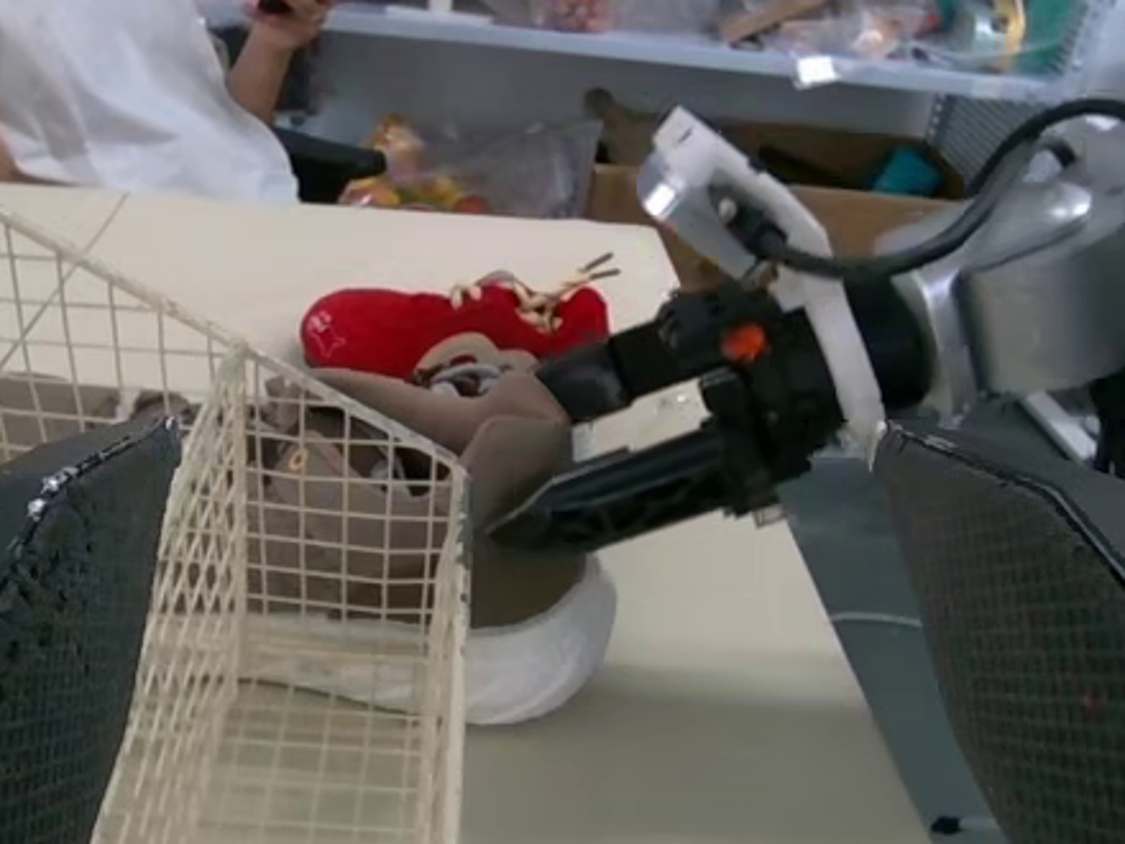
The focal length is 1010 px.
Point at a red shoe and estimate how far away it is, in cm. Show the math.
Location: (389, 333)
Endpoints: (302, 344), (604, 306)
Apparent size = sqrt((604 - 302)**2 + (344 - 306)**2) = 304 px
Actual size ~ 15.4 cm
Distance = focal length * actual size / apparent size = 1010 * 15.4 / 304 = 51.2 cm
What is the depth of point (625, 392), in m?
0.344
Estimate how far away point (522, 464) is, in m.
0.311
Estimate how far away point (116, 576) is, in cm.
8.4
